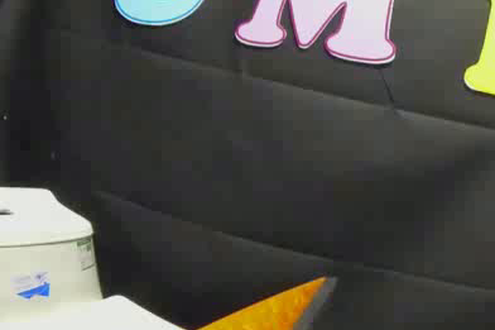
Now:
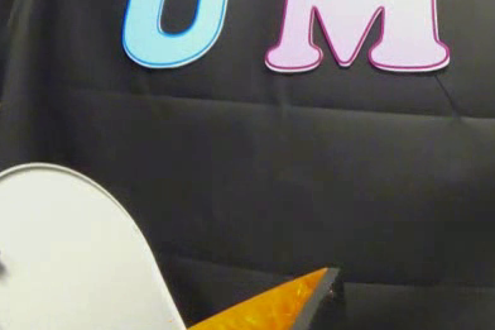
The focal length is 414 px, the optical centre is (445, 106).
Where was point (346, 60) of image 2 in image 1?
[305, 43]
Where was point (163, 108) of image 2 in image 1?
[136, 59]
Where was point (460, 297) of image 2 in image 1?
[365, 269]
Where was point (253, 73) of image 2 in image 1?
[222, 42]
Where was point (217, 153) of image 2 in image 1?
[176, 108]
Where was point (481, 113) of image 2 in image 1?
[413, 107]
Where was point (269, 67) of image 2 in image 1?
[237, 39]
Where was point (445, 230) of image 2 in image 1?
[361, 205]
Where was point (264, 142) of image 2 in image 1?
[219, 104]
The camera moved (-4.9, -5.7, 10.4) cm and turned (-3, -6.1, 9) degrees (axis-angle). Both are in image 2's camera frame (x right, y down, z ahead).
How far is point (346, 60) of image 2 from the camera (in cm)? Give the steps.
Same point in image 1: (305, 43)
Lens distortion: too large to triangulate
Depth by eye ≈ 78.7 cm
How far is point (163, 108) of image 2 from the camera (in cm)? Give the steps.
Same point in image 1: (136, 59)
Lens distortion: too large to triangulate
Depth by eye ≈ 72.3 cm
